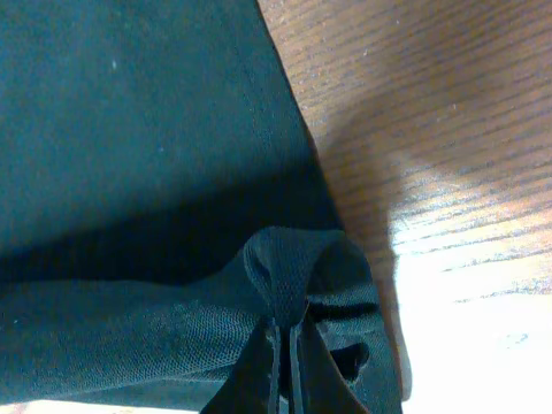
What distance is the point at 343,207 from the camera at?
16.2 centimetres

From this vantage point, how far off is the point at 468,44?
13.3 centimetres

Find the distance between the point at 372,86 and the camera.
14.8 centimetres

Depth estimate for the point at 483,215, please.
14.2 centimetres

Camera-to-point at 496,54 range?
13.0 centimetres

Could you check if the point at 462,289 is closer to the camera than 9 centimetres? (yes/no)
no

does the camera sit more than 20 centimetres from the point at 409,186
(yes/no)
no

